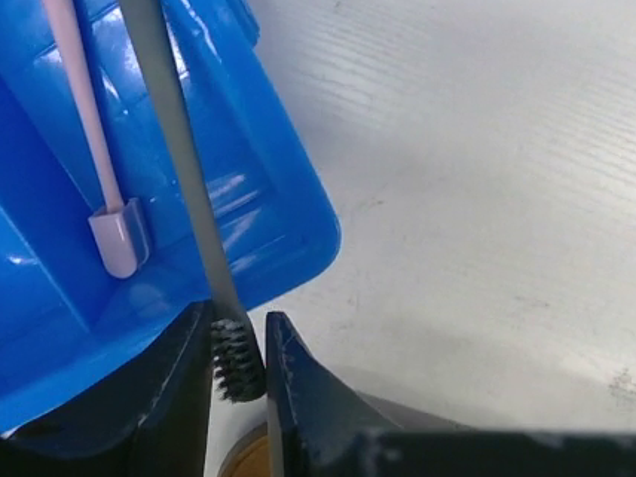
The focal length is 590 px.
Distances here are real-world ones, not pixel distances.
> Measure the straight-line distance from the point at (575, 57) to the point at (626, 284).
Approximately 10.0 centimeters.
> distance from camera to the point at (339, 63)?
Approximately 22.6 centimeters.
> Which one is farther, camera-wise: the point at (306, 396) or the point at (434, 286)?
The point at (434, 286).
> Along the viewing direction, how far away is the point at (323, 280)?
Approximately 25.5 centimeters.
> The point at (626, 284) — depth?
Approximately 26.4 centimeters.
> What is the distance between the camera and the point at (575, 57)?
Approximately 23.1 centimeters.
